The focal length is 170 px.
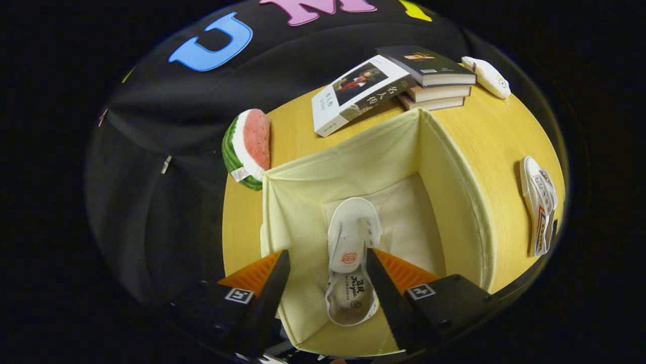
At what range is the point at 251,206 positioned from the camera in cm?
45.5

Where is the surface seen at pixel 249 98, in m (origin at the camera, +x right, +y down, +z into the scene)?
(-0.311, -0.405, 0.565)

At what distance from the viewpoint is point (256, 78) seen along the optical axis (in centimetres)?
49.4

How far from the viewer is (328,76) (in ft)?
1.818

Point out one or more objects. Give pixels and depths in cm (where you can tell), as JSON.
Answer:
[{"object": "white canvas shoe", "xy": [351, 258]}, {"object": "watermelon-slice plush", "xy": [247, 149], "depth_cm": 39.2}, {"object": "yellow wooden table", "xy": [486, 136]}, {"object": "open cream fabric storage box", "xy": [445, 176], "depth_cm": 13.8}, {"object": "small white toy", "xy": [488, 76]}]

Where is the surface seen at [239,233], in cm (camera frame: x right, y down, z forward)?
(-26.2, 17.9, 44.7)

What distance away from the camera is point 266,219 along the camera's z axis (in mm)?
174

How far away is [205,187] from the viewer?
2.597 feet

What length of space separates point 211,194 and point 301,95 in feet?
2.493

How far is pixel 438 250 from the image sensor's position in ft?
0.636

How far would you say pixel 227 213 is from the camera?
1.669 ft

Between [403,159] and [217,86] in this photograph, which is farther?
[217,86]

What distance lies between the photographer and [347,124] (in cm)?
38.5

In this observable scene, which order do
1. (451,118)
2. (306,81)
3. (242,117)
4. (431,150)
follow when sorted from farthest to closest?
(306,81)
(242,117)
(451,118)
(431,150)

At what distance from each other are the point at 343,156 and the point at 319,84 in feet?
1.946

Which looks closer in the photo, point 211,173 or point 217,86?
point 217,86

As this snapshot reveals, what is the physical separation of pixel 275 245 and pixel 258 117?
17.77 inches

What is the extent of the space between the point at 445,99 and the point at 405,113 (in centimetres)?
26.6
